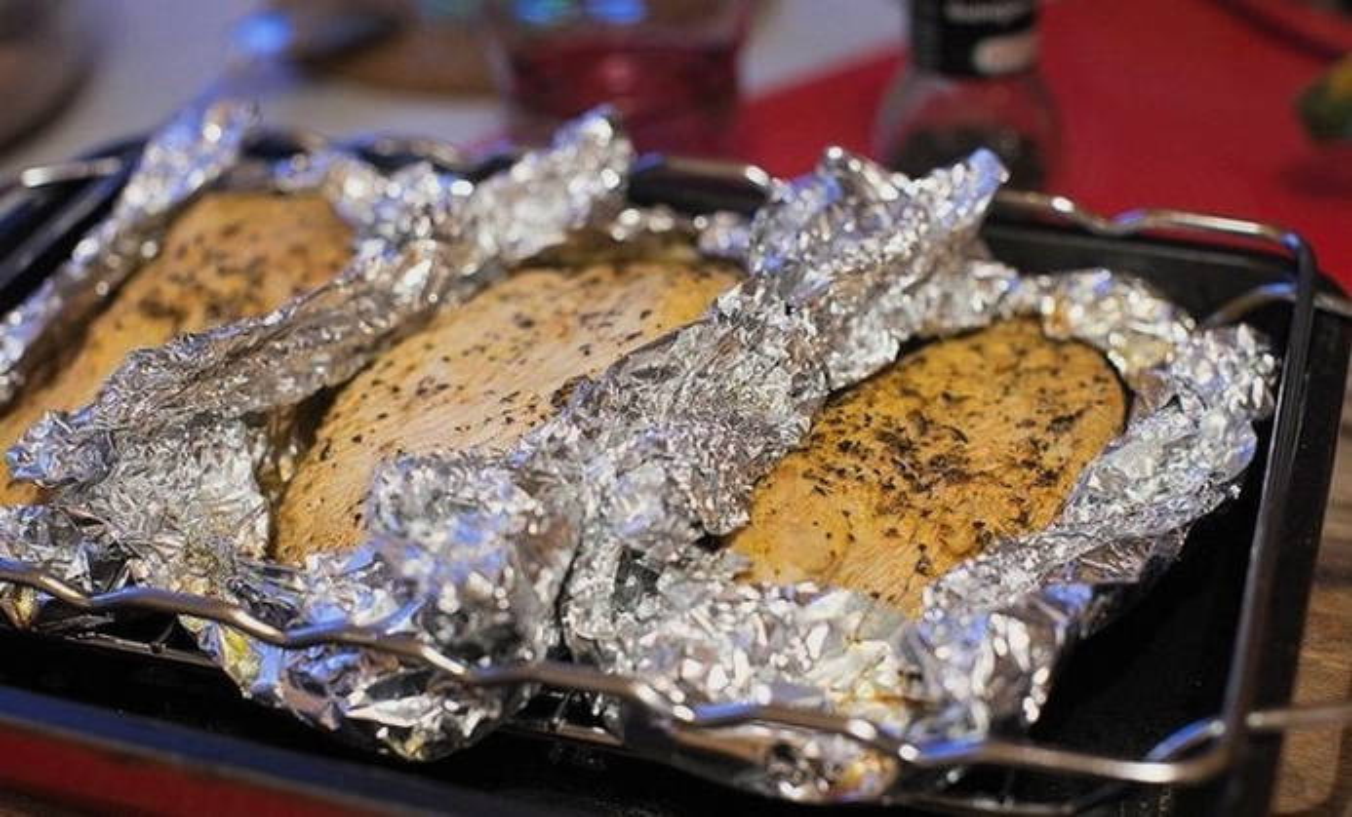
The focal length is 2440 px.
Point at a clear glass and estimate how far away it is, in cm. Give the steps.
Position in the image: (970, 123)
Endpoints: (878, 117), (1058, 129)
Size in pixels = √((1058 - 878)² + (129 - 117)²) = 180 px
Physical size ≈ 6.4 cm
Depth = focal length × physical size / size in pixels = 2440 × 6.4 / 180 = 86.8 cm
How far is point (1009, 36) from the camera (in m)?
0.817
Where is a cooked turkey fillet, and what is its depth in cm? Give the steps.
Position in the image: (482, 377)
Endpoints: (276, 517), (693, 256)
Size in pixels = √((693 - 276)² + (517 - 256)²) = 492 px
Physical size ≈ 13.8 cm
Depth = focal length × physical size / size in pixels = 2440 × 13.8 / 492 = 68.4 cm
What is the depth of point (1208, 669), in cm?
63.5
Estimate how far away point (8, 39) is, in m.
0.933
